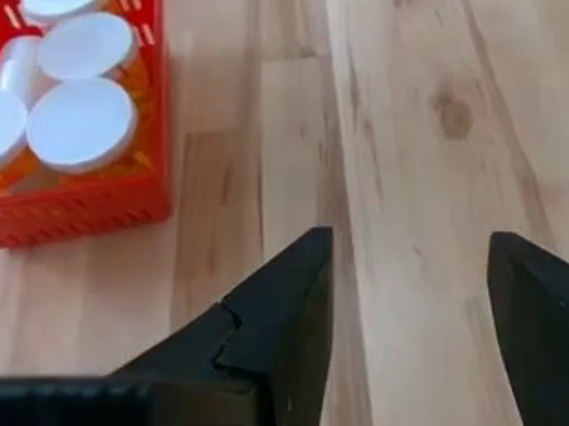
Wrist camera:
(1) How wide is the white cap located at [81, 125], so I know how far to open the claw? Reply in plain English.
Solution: To fit around the white cap located at [81, 125], the fingers should spread 4.4 cm.
